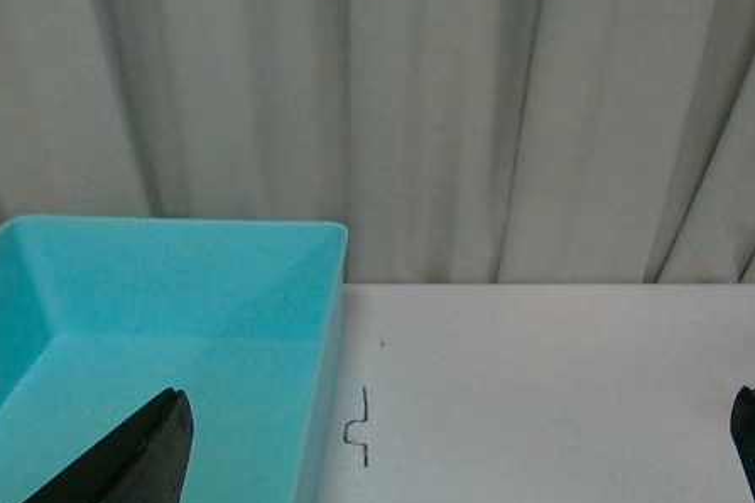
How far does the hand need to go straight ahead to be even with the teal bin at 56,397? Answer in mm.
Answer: 276 millimeters
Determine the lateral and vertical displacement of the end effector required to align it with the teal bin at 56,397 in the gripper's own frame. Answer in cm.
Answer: left: 24.1 centimeters and down: 25.1 centimeters
